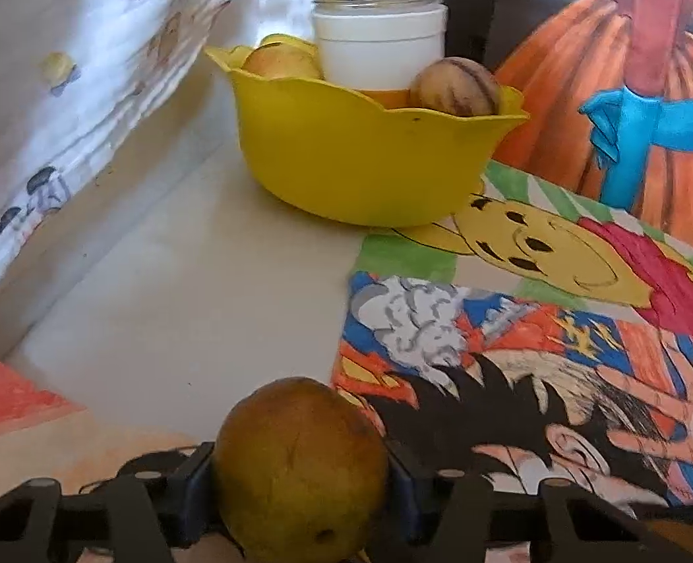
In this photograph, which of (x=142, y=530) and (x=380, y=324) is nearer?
(x=142, y=530)

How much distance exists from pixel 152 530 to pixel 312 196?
241 mm

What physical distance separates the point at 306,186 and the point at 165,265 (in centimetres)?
9.5

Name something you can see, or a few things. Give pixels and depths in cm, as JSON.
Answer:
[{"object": "white jar", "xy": [381, 35], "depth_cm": 24.9}, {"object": "yellow-brown pear", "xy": [300, 471], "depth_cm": 10.6}, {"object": "yellowish fruit", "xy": [282, 62], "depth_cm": 28.0}, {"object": "yellow bowl", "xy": [361, 167], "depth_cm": 26.8}, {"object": "striped round fruit", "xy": [455, 87], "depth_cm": 24.1}]

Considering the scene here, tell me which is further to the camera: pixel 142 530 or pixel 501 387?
pixel 501 387

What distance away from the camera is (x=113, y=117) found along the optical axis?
18.5 cm

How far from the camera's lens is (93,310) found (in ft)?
0.690

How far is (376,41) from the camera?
25.1cm

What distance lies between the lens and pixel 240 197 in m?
0.316

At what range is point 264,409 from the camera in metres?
0.120

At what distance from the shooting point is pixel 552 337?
0.244m

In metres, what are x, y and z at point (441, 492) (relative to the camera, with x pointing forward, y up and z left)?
(0.100, -0.046, -0.022)

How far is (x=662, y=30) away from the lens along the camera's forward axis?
1.722 ft

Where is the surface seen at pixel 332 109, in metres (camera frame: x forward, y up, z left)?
(0.240, 0.089, 0.006)

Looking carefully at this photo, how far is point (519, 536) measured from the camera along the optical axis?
0.088 metres

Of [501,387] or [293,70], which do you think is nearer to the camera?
[501,387]

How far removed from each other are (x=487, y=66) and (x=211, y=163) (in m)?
0.450

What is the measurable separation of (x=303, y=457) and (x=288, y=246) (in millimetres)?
186
